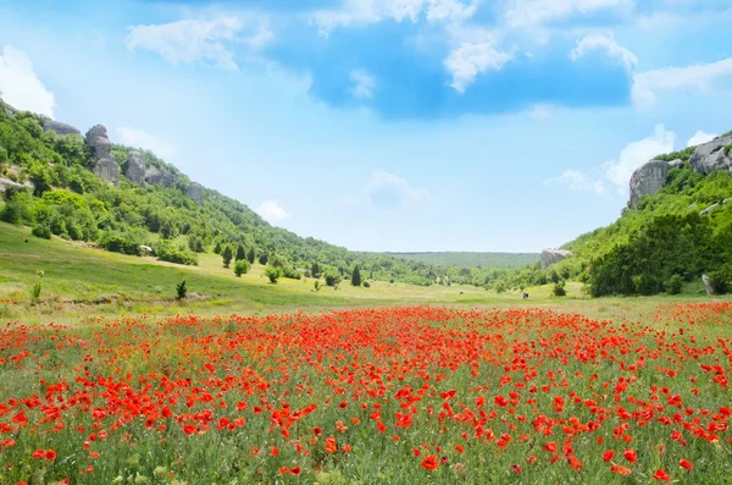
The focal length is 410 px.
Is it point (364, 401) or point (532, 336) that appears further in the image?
point (532, 336)

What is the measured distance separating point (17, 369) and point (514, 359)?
36.3 feet

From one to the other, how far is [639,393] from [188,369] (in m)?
8.70

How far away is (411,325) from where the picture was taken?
1516cm

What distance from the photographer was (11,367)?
9797mm

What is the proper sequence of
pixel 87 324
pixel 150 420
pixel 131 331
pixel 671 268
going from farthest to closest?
pixel 671 268, pixel 87 324, pixel 131 331, pixel 150 420

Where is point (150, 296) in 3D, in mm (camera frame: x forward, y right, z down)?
(37812, -19953, 4974)

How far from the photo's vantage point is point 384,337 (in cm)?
1245

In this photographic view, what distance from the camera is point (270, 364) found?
9.17 meters

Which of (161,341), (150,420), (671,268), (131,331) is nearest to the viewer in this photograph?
(150,420)

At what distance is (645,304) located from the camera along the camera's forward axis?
96.4ft

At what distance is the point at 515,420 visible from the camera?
5.65 metres

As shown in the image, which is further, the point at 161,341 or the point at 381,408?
the point at 161,341

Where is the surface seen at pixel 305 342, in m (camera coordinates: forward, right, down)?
(10.80, -1.60, 2.65)

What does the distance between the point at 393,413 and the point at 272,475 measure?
90.2 inches

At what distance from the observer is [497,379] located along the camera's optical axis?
7801 mm

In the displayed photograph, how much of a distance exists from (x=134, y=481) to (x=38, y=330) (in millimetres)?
14876

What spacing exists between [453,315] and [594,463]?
51.2 ft

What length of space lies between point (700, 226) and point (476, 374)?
55690 millimetres

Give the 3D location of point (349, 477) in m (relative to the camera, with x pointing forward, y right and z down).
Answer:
(4.16, -0.17, 2.39)

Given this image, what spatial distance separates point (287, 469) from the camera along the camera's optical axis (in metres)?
3.67

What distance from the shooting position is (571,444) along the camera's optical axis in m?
4.84

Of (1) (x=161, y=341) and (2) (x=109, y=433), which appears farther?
(1) (x=161, y=341)
